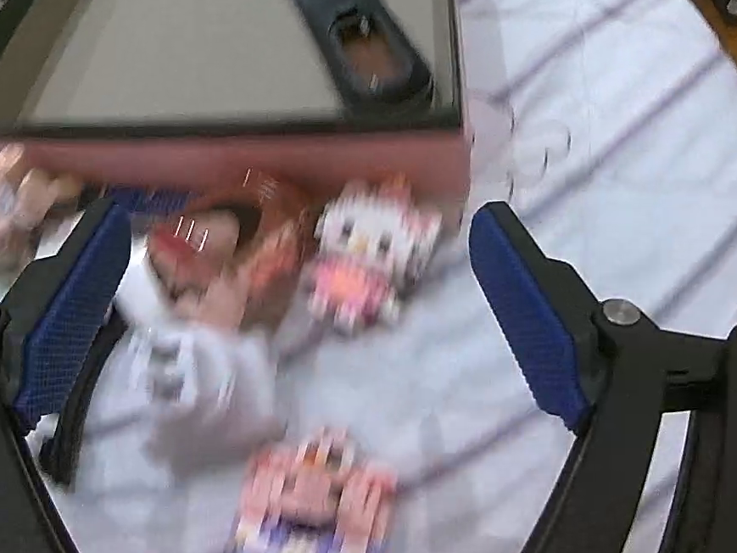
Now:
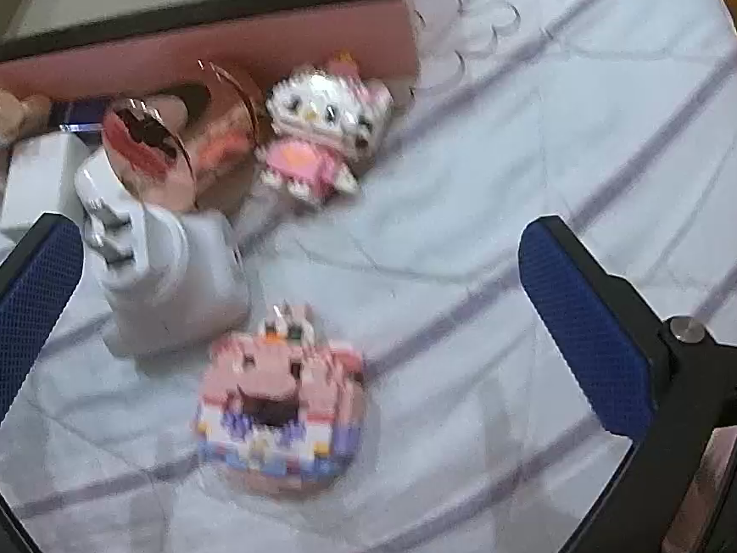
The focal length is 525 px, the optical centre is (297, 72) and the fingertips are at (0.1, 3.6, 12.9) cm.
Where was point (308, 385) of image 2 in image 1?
[346, 509]
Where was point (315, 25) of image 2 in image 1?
[371, 147]
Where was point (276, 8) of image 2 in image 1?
[330, 131]
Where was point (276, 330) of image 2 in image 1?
[317, 453]
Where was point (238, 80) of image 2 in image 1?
[288, 194]
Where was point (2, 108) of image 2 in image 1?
[30, 189]
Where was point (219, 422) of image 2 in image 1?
[257, 534]
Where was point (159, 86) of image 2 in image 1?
[205, 196]
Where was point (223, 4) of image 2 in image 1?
[275, 126]
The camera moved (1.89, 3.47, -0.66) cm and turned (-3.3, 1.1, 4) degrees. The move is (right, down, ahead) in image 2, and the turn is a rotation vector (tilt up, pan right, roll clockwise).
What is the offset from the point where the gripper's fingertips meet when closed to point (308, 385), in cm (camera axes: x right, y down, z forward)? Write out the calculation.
Same point in image 1: (346, 509)
Lens distortion: too large to triangulate
Depth by eye ≈ 13.7 cm
Right of the camera ≈ 0.3 cm
Down from the camera ≈ 9.3 cm
Offset = (right, down, depth) − fingertips = (0.3, 9.3, 13.7) − (0.1, 3.6, 12.9) = (0.2, 5.7, 0.8) cm
Between the fingers? no
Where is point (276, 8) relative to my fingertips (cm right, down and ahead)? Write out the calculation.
Same point in image 1: (330, 131)
Lens distortion: small
Corrected for the turn = (330, 131) rotated by (3.3, -1.1, -4) degrees = (323, 98)
Parallax in y = 98 − 8 = 90 px
Pixels from centre = 98 − 72 = 26 px
Depth = (focal length × move down − pixels from centre × move ahead) / parallax = (525 × 3.47 − 26 × (-0.66)) / 90 = (1821.75 − (-17.16)) / 90 = 1838.91 / 90 = 20.4 cm
Right of the camera = (x − centre x) × depth / focal length = (276 − 297) × 20.4 / 525 = -0.8 cm
Down from the camera = (y − centre y) × depth / focal length = (8 − 72) × 20.4 / 525 = -2.5 cm
Offset = (right, down, depth) − fingertips = (-0.8, -2.5, 20.4) − (0.1, 3.6, 12.9) = (-0.9, -6.1, 7.5) cm
Between the fingers? no
